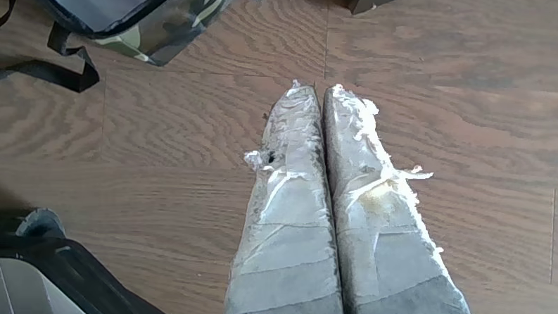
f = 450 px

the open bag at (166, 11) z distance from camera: 48 cm
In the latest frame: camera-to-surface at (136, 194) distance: 62 cm
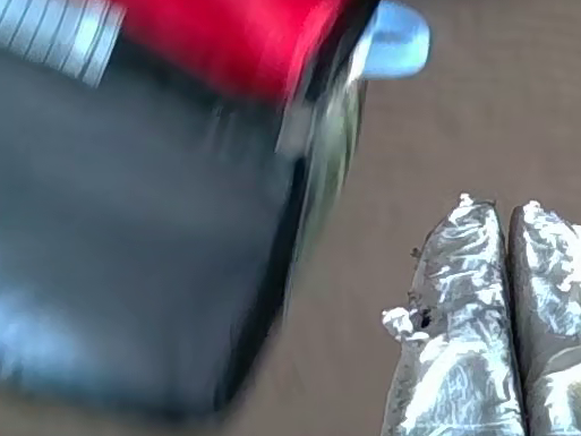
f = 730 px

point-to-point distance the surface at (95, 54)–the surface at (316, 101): 8 cm
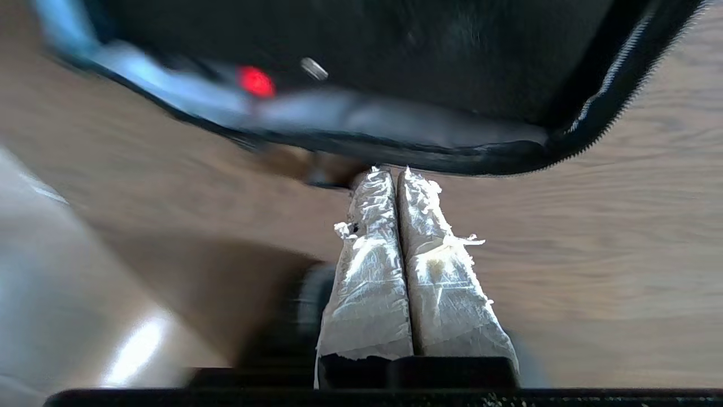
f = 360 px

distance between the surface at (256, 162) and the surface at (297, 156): 6 cm
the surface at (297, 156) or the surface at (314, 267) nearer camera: the surface at (297, 156)
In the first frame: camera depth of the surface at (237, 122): 62 cm
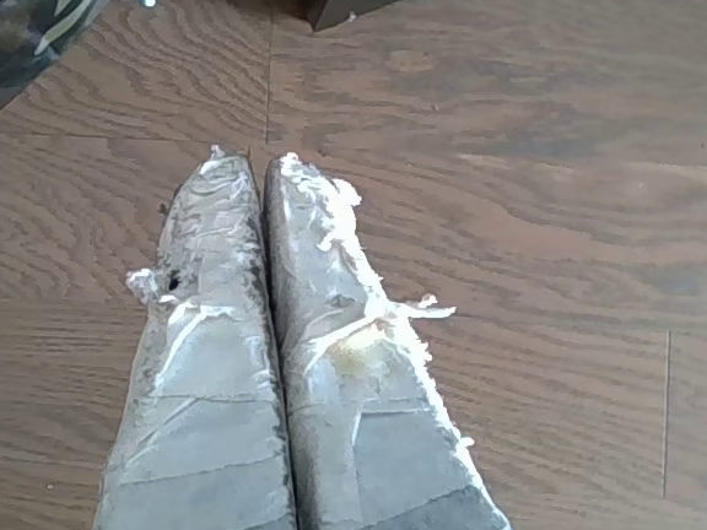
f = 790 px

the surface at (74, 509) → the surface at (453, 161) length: 40 cm
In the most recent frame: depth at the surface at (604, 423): 66 cm
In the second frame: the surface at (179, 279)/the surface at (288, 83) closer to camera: the surface at (288, 83)
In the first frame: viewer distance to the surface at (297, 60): 61 cm
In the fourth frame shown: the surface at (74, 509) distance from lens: 59 cm
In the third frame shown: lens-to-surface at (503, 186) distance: 38 cm
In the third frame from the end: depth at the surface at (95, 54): 29 cm
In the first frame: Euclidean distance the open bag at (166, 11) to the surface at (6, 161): 34 cm
